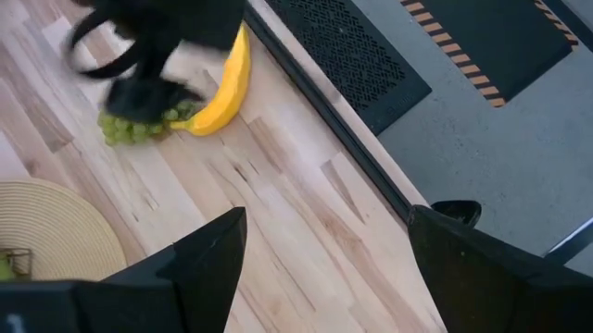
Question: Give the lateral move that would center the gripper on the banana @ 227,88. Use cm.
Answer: 11 left

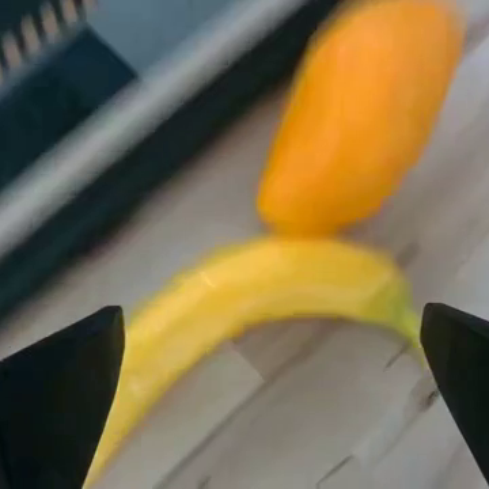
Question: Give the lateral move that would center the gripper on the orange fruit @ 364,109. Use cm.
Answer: 4 right

